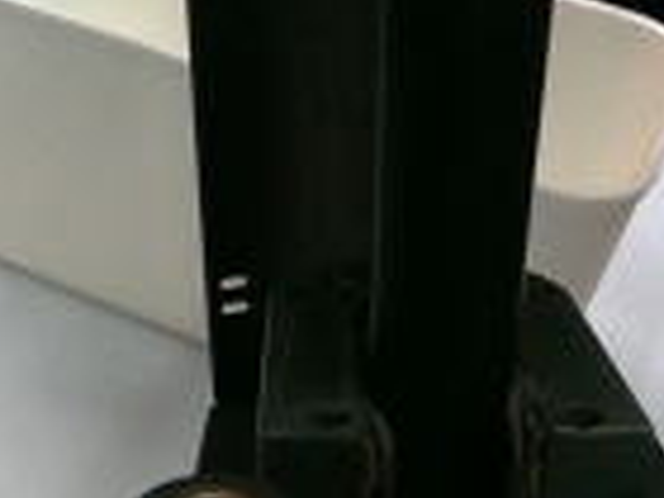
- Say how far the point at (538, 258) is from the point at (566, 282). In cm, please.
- ~1.0 centimeters.
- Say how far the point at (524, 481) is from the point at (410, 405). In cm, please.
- ~1.0 centimeters.
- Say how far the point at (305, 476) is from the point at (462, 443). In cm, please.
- ~1.3 centimeters.
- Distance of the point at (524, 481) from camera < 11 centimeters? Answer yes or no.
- Yes.
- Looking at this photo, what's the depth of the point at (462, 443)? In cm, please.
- ~7.9 centimeters.
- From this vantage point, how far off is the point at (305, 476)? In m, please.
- ~0.076 meters.
